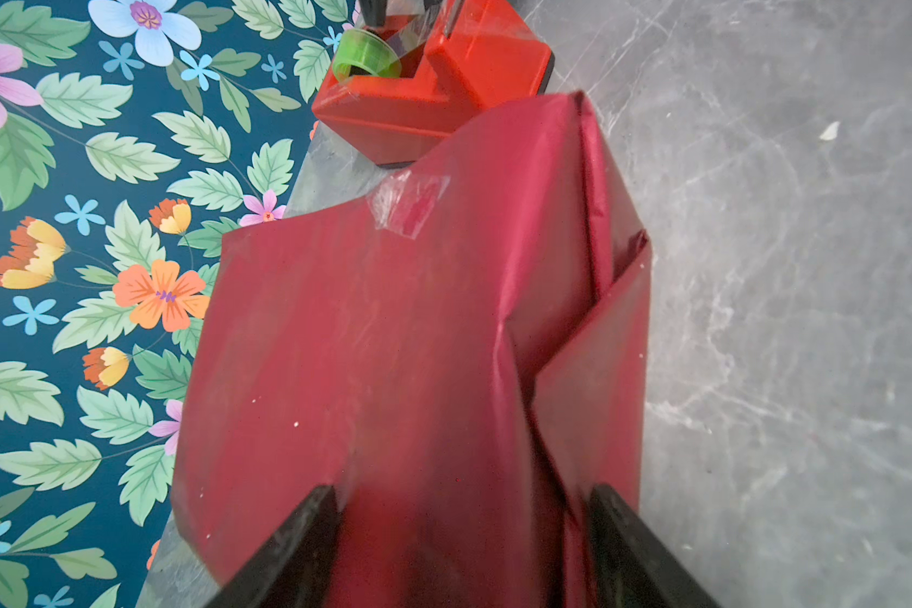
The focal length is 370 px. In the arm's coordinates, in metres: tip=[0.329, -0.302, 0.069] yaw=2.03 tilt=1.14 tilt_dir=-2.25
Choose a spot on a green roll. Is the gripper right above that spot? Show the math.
Green roll: at (364, 53)
Spot straight below the gripper: (463, 509)
Error right in the picture ≈ -0.056 m
Error up in the picture ≈ 0.225 m
Picture right, in the arm's axes = (cos(yaw), sin(yaw)) = (cos(2.03), sin(2.03)) = (-0.443, 0.896)
Picture up, in the arm's axes = (-sin(yaw), cos(yaw)) = (-0.896, -0.443)
Move = error right · picture right + error up · picture up = -0.056 · (-0.443, 0.896) + 0.225 · (-0.896, -0.443) = (-0.177, -0.150) m
New position = tip + move = (0.329, -0.302) + (-0.177, -0.150) = (0.152, -0.452) m
Length of the move = √((-0.177)² + (-0.150)²) = 0.232 m
Lined up (within 0.02 m)? 0.232 ≥ 0.02, so no
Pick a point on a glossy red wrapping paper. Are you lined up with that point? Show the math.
Glossy red wrapping paper: at (422, 361)
Spot straight below the gripper: (463, 509)
Error right in the picture ≈ 0.010 m (measured in the arm's xy plane; from this camera angle, the point appears left of the landing spot)
Error up in the picture ≈ 0.027 m
Picture right, in the arm's axes = (cos(yaw), sin(yaw)) = (cos(2.03), sin(2.03)) = (-0.443, 0.896)
Picture up, in the arm's axes = (-sin(yaw), cos(yaw)) = (-0.896, -0.443)
Move = error right · picture right + error up · picture up = 0.010 · (-0.443, 0.896) + 0.027 · (-0.896, -0.443) = (-0.029, -0.003) m
New position = tip + move = (0.329, -0.302) + (-0.029, -0.003) = (0.300, -0.305) m
Length of the move = √((-0.029)² + (-0.003)²) = 0.029 m
Lined up (within 0.02 m)? 0.029 ≥ 0.02, so no
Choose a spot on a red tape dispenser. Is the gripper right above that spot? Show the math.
Red tape dispenser: at (473, 64)
Spot straight below the gripper: (463, 509)
Error right in the picture ≈ 0.006 m
Error up in the picture ≈ 0.177 m
Picture right, in the arm's axes = (cos(yaw), sin(yaw)) = (cos(2.03), sin(2.03)) = (-0.443, 0.896)
Picture up, in the arm's axes = (-sin(yaw), cos(yaw)) = (-0.896, -0.443)
Move = error right · picture right + error up · picture up = 0.006 · (-0.443, 0.896) + 0.177 · (-0.896, -0.443) = (-0.161, -0.073) m
New position = tip + move = (0.329, -0.302) + (-0.161, -0.073) = (0.168, -0.375) m
Length of the move = √((-0.161)² + (-0.073)²) = 0.177 m
Lined up (within 0.02 m)? 0.177 ≥ 0.02, so no
